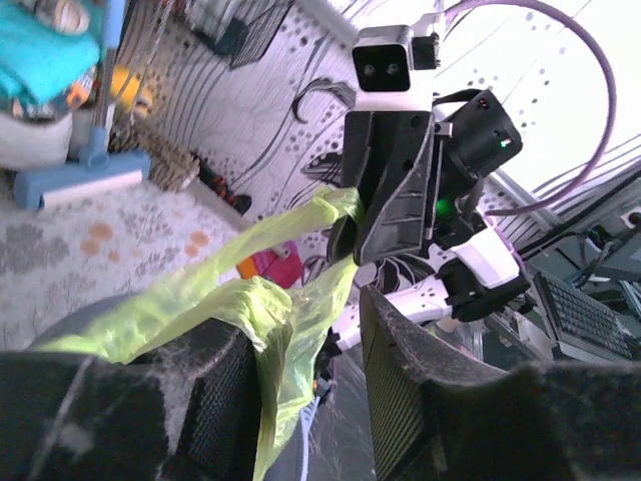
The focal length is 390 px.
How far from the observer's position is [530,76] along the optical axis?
2.162ft

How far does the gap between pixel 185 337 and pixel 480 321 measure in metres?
1.327

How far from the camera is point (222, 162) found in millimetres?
949

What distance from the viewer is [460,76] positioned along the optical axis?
27.28 inches

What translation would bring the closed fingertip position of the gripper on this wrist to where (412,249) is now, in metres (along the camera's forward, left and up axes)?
(0.114, -0.064, 0.014)

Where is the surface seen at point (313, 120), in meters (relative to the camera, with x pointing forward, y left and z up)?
(0.822, 0.012, 0.267)

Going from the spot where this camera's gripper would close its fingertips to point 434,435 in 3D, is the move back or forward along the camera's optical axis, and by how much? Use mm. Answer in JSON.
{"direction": "back", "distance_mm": 92}

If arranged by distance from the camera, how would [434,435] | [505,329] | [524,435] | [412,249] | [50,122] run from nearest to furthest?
1. [524,435]
2. [434,435]
3. [412,249]
4. [50,122]
5. [505,329]

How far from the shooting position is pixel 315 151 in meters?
0.858

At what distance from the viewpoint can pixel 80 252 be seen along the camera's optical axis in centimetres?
63.4

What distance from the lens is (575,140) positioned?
0.687m

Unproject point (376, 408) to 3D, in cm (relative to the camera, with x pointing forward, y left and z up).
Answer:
(10.1, -1.5, -4.2)

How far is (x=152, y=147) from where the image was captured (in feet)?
2.592

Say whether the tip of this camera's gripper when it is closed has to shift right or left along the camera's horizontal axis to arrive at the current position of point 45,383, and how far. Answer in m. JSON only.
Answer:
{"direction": "left", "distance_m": 0.022}

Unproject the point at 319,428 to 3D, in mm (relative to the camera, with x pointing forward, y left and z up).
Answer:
(692, 0, -325)

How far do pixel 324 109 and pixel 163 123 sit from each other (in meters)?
0.413

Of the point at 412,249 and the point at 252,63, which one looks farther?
the point at 252,63

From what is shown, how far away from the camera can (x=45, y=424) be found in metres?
0.031

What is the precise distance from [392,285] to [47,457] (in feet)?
3.211

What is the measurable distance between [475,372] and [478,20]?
73.7 centimetres

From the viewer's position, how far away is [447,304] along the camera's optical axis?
2.089ft

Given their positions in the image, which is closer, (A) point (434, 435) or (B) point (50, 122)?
(A) point (434, 435)

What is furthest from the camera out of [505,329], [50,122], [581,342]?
[505,329]

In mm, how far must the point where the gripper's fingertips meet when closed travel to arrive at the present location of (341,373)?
697

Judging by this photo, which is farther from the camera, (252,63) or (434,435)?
(252,63)

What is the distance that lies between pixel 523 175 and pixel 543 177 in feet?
0.116

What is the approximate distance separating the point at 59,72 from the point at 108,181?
0.813ft
